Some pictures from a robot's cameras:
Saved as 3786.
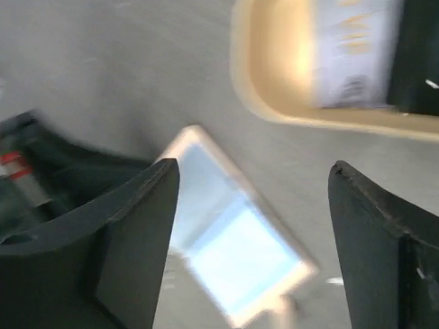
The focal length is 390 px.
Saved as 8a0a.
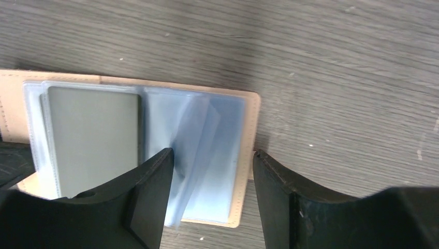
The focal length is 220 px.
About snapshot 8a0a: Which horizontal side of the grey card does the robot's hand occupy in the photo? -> right
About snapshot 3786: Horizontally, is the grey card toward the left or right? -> right
